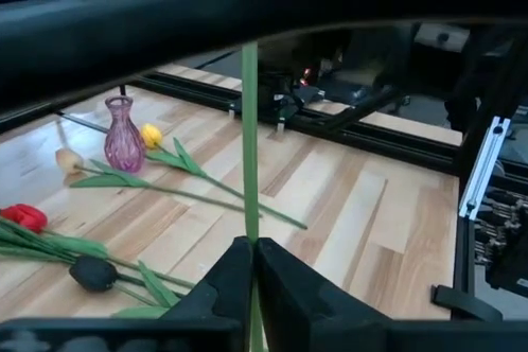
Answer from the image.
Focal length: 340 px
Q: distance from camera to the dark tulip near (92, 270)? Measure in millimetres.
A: It's 346 mm away.
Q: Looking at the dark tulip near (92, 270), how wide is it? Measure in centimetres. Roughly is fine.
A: Roughly 3 cm.
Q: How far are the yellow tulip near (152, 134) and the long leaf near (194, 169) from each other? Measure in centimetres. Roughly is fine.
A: Close to 10 cm.
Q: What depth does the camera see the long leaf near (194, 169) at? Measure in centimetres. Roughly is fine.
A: About 54 cm.
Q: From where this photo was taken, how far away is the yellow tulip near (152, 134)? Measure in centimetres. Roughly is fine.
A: About 57 cm from the camera.
